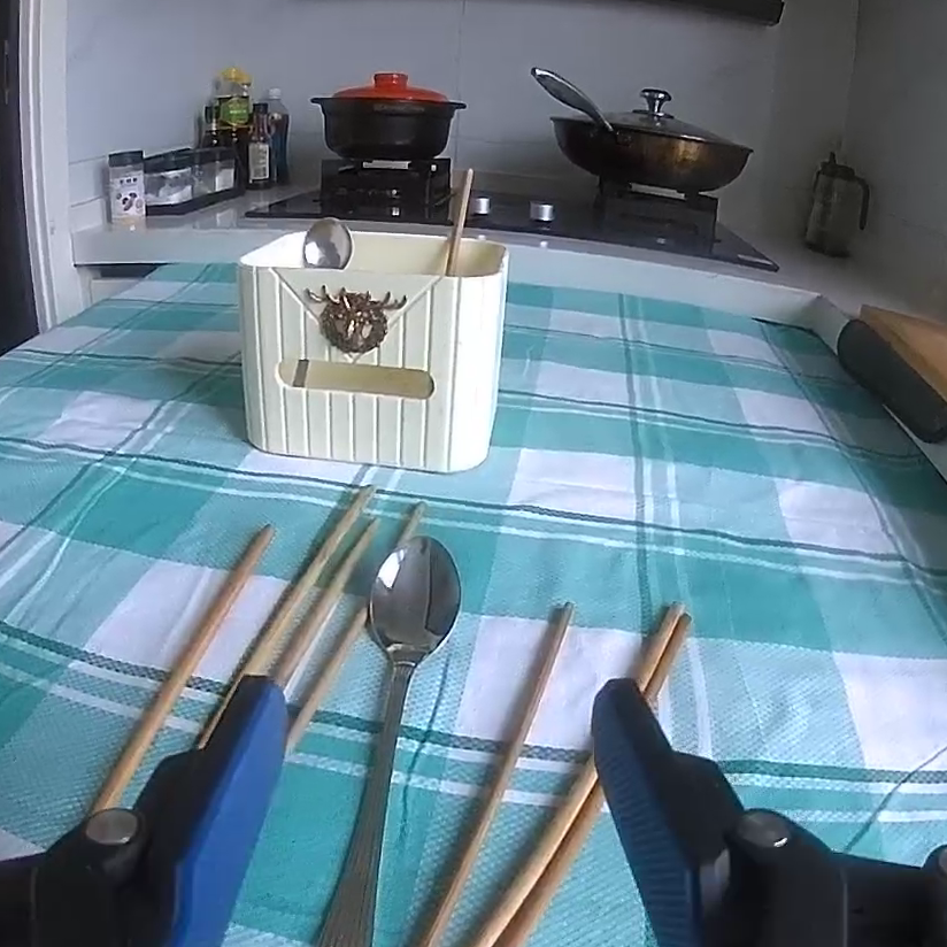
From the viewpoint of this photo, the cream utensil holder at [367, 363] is 415 millimetres away.
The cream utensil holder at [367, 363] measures 159 millimetres across.
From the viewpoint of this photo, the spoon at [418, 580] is 322 millimetres away.
